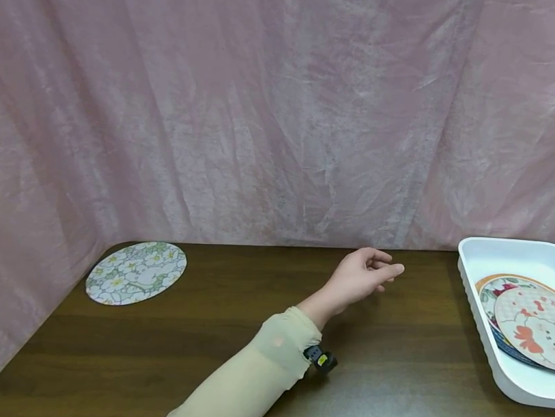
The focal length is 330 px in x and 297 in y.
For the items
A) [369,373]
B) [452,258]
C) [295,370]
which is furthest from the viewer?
[452,258]

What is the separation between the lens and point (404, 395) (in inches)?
19.05

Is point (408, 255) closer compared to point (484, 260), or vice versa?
point (484, 260)

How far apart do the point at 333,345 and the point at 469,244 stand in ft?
1.186

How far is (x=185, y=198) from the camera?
0.724 meters

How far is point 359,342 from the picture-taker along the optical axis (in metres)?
0.562

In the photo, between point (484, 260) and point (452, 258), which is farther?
point (452, 258)

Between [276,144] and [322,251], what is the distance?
31.9 cm

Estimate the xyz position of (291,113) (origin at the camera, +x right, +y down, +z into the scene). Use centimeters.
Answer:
(2.2, -16.8, 52.6)

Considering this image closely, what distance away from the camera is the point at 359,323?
1.946ft

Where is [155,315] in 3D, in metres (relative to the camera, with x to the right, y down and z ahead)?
(-0.216, 0.215, 0.670)

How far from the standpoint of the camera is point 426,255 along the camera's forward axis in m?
0.729

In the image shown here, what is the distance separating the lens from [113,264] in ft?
2.576

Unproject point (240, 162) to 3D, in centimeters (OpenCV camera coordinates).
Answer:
(-6.8, -9.7, 64.9)

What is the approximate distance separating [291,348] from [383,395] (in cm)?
18.2

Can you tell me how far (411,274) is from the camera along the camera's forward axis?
26.89 inches

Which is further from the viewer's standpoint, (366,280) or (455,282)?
(455,282)

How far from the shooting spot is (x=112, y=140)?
2.111 feet

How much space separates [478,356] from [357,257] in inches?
11.08

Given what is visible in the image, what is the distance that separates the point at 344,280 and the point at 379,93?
319mm

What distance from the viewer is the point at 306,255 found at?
761 millimetres

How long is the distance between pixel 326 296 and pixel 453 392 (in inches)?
10.29

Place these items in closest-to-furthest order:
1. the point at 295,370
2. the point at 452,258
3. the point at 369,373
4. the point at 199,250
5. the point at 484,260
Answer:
1. the point at 295,370
2. the point at 369,373
3. the point at 484,260
4. the point at 452,258
5. the point at 199,250
